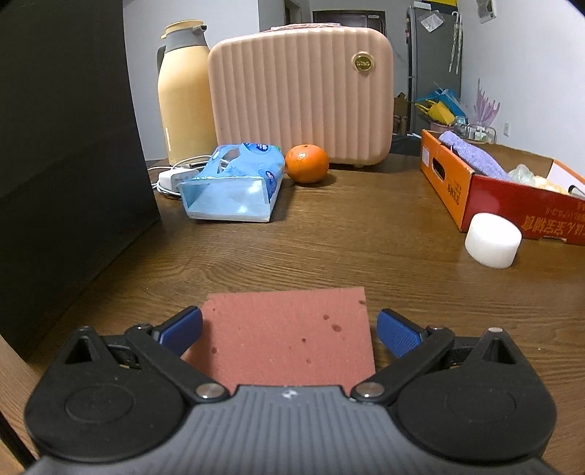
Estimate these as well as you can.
What's the distance from my viewpoint to the spot at 180,40?
Approx. 393 mm.
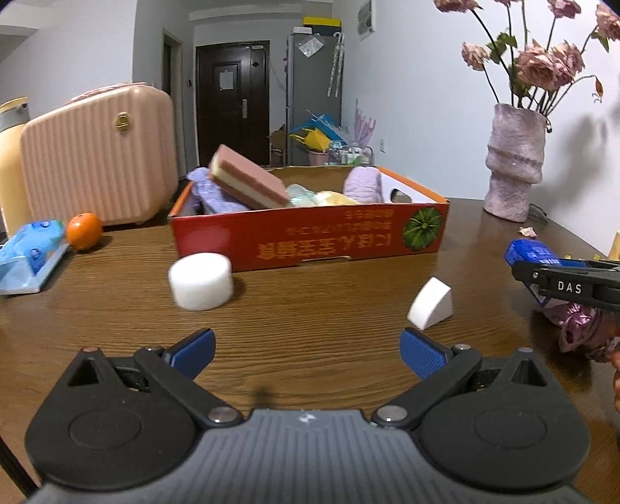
What's the distance from my viewpoint to the spot at 190,106?
Approx. 3863 mm.
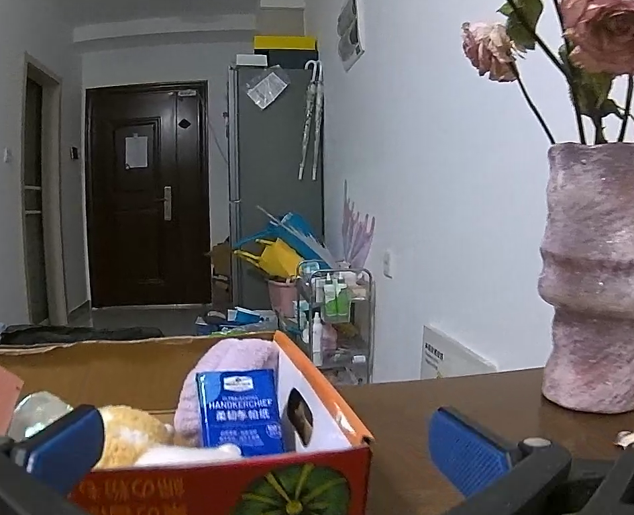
What's the distance from my viewpoint to the spot at 92,25?
Approx. 4013 mm.
